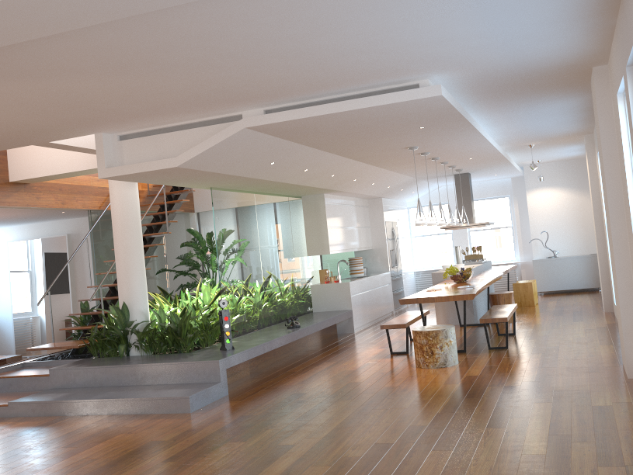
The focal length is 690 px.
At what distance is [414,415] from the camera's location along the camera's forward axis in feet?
17.6

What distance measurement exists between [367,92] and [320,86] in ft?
1.67

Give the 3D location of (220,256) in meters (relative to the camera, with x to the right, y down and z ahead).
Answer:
(-1.18, 0.23, 8.56)

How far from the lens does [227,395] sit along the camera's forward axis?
700 cm

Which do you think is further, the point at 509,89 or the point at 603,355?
the point at 603,355

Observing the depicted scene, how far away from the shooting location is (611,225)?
583 centimetres

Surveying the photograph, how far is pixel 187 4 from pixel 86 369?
5.01 metres

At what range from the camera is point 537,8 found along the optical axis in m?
4.17

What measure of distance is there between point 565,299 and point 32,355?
31.8 feet

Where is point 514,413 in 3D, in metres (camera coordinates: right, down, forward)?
(1.48, 1.31, 5.11)

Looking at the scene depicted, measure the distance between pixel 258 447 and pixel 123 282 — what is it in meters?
3.72

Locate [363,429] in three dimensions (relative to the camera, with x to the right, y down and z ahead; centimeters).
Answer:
(35, 143, 513)

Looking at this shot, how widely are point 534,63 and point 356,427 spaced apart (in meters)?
3.24

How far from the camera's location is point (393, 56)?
4.95 m

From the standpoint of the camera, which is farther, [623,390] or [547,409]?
[623,390]

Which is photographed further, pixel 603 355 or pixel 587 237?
pixel 587 237

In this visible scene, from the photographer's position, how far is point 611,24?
463 centimetres

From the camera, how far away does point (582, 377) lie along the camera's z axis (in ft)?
19.8

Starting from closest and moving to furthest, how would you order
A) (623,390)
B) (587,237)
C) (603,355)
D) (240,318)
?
(623,390) → (603,355) → (240,318) → (587,237)

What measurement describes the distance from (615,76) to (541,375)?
9.10 ft

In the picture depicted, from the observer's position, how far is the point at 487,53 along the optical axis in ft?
16.8

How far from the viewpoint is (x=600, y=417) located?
474cm

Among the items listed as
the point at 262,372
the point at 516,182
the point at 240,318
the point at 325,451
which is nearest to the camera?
the point at 325,451
